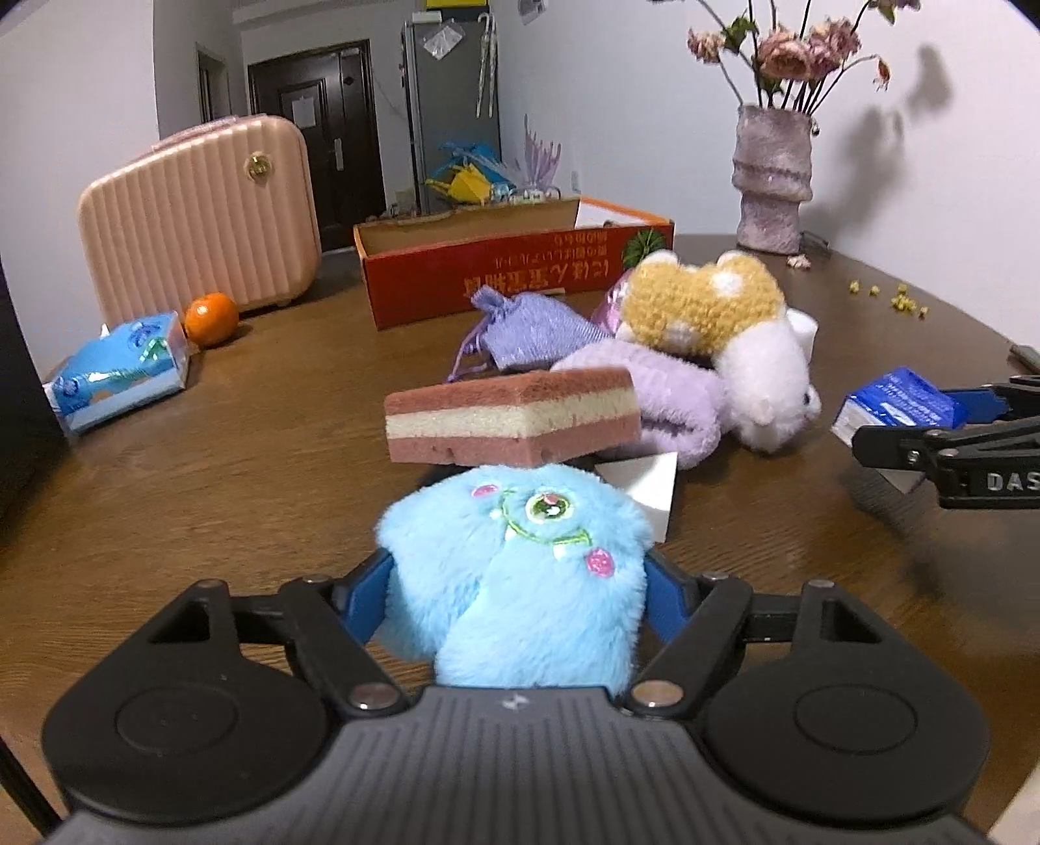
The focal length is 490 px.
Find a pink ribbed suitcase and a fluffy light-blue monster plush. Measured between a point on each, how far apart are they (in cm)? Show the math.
Pink ribbed suitcase: pixel (202, 215), depth ≈ 42.0 cm
Fluffy light-blue monster plush: pixel (507, 553), depth ≈ 12.8 cm
Offset across the image ≈ 44.6 cm
Depth offset = 42.0 − 12.8 = 29.2 cm
Straight-line distance = √(offset across the image² + depth offset²) = √(44.6² + 29.2²) = 53.3 cm
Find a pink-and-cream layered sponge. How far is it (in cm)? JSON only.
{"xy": [514, 416], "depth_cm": 17.3}
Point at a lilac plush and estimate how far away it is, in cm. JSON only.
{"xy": [670, 390], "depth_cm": 22.5}
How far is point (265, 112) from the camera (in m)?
3.314
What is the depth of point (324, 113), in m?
3.517
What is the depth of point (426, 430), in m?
0.213
